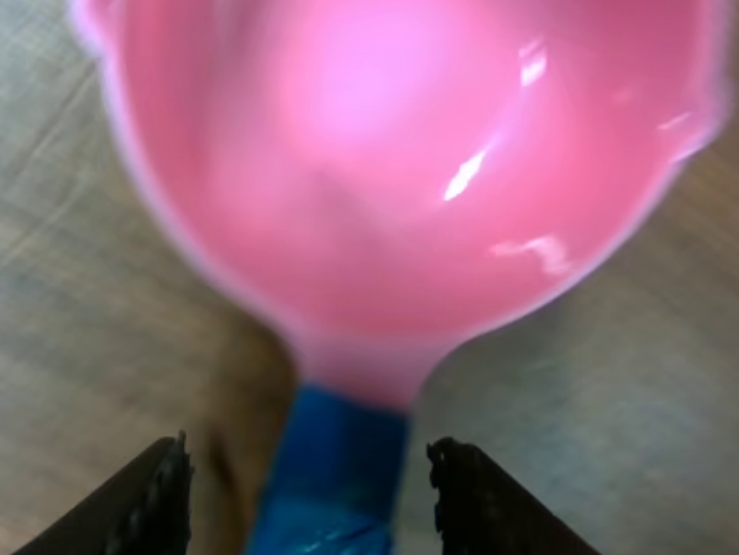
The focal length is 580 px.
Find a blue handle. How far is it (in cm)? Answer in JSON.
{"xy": [321, 534], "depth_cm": 8.6}
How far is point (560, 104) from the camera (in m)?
0.10
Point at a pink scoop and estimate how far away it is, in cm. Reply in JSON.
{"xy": [414, 113], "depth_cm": 10.1}
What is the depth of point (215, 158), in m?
0.09
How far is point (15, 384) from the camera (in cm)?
10.1
